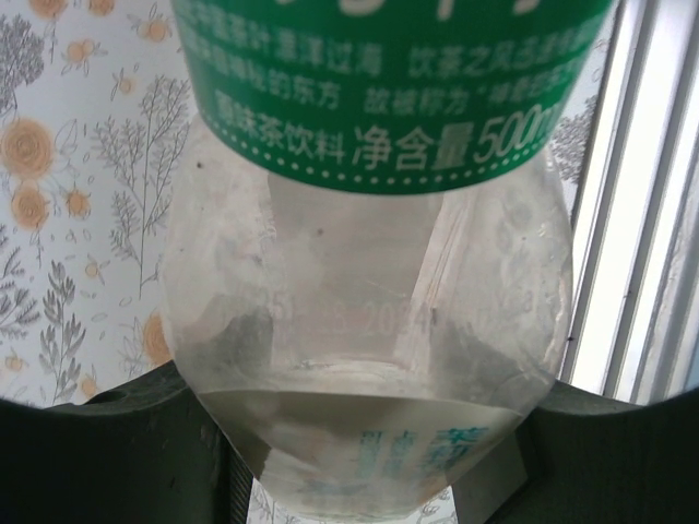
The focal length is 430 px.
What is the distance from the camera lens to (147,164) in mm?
296

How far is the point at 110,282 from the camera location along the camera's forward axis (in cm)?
30.9

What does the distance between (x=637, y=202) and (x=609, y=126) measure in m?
0.051

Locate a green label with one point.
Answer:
(382, 98)

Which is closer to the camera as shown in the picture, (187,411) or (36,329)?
(187,411)

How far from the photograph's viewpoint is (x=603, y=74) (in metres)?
0.261

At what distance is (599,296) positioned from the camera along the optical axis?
10.85 inches

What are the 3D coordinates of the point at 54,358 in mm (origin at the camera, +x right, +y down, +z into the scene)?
(-220, 72, 320)

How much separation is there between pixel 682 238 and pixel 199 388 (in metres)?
0.306

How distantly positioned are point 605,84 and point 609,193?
6.7cm

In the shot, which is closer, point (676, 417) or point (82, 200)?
point (676, 417)

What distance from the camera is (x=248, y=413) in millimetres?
77

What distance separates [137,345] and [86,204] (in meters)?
0.108

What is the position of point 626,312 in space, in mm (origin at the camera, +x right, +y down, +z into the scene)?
(182, 32, 275)

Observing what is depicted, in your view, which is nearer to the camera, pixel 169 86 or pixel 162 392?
pixel 162 392

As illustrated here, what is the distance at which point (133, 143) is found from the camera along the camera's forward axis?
296 millimetres

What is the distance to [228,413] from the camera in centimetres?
8.0

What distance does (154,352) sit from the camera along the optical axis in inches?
12.22
